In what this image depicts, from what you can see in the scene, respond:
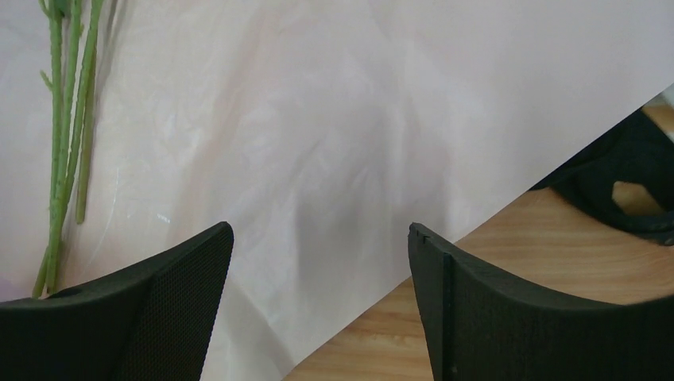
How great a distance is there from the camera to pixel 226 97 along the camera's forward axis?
232 mm

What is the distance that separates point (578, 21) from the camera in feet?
0.63

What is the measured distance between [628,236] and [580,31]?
0.391 feet

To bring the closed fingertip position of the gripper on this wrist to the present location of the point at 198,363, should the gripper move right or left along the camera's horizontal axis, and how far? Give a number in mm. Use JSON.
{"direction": "left", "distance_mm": 40}

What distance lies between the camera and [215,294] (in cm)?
13.0

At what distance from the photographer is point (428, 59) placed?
0.20 metres

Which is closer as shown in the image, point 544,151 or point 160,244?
point 544,151

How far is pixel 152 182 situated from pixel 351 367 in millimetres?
183

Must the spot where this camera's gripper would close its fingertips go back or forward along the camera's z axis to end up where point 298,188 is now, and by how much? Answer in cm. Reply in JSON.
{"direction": "forward", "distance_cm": 7.2}

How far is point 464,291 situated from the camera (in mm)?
87

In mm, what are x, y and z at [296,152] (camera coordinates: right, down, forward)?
(-25, -23, 221)

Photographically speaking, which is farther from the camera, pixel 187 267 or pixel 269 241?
pixel 269 241

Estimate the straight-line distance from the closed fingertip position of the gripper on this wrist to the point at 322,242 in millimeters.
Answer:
71

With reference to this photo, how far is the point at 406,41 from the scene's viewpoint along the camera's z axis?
207 millimetres

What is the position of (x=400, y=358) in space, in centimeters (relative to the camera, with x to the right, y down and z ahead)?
(4.1, 10.4, 20.8)

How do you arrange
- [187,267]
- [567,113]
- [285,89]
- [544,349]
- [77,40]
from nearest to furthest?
1. [544,349]
2. [187,267]
3. [567,113]
4. [285,89]
5. [77,40]

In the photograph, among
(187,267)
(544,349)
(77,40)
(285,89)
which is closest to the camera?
(544,349)

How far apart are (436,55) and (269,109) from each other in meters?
0.11

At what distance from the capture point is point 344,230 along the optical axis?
217 mm

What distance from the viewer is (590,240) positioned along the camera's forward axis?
194mm

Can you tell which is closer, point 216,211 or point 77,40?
point 216,211

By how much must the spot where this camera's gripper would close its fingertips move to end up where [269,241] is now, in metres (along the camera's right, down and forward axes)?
(-0.036, 0.015, 0.074)

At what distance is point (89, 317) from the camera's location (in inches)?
2.46

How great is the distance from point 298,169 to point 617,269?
194 mm

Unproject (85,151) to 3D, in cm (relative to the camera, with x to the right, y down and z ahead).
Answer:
(-18.4, -2.8, 25.0)

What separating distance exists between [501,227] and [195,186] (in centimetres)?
19.9

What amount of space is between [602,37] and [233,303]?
0.27 meters
